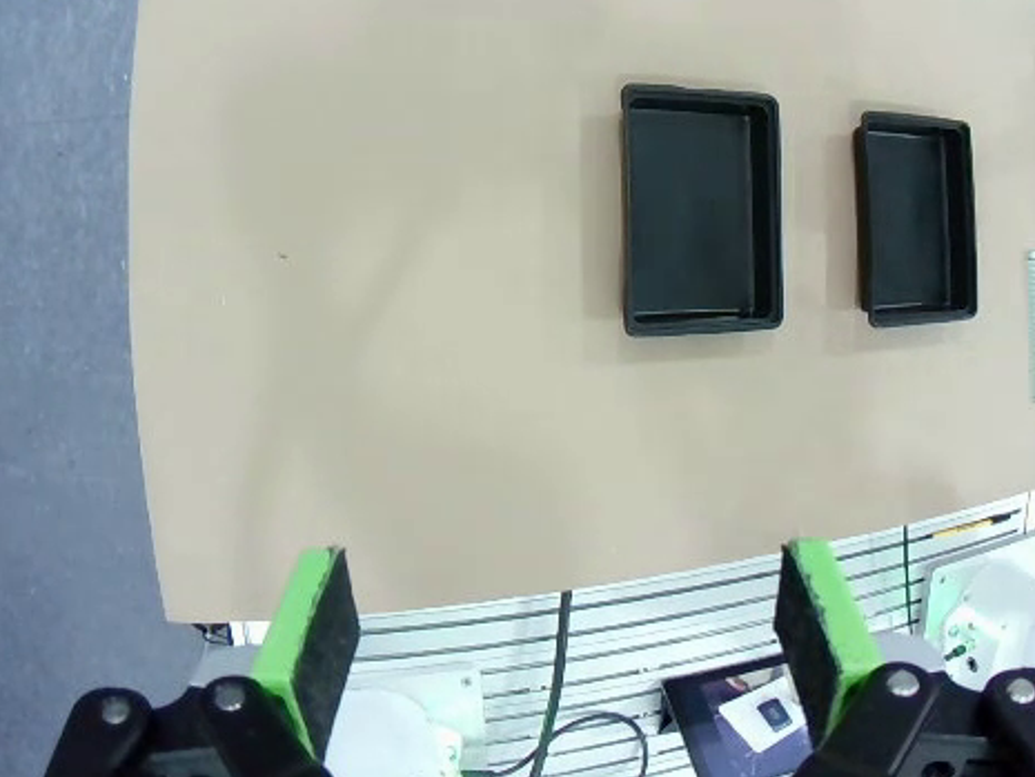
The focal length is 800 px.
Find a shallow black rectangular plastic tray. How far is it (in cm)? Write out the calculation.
Position in the image: (702, 148)
Edge pixels: (625, 210), (781, 209)
Span in pixels = √((781 − 625)² + (210 − 209)²) = 156 px
Real span ≈ 12.9 cm
Distance = focal length × real span / span in pixels = 800 × 12.9 / 156 = 66.2 cm
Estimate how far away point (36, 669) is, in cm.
126.9
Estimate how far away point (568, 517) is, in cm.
62.3
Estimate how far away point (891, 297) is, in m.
0.705
